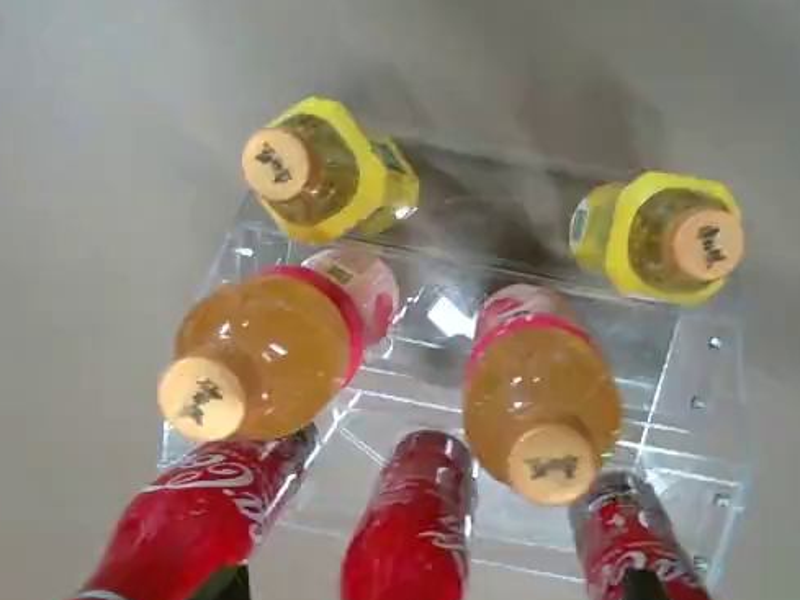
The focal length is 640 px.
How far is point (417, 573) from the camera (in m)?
0.231
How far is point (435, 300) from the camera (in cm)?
48.7
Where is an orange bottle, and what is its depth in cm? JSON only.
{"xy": [542, 399], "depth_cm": 23.2}
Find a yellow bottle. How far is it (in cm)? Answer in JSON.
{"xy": [661, 236], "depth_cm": 27.6}
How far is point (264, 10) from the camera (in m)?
0.441
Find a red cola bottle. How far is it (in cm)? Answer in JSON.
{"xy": [403, 574], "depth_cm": 23.0}
